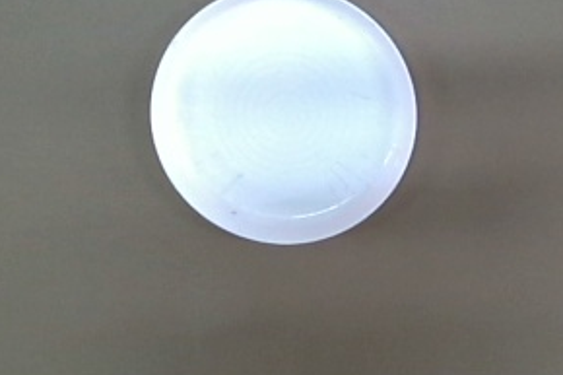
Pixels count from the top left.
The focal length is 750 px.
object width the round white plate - 18.6cm
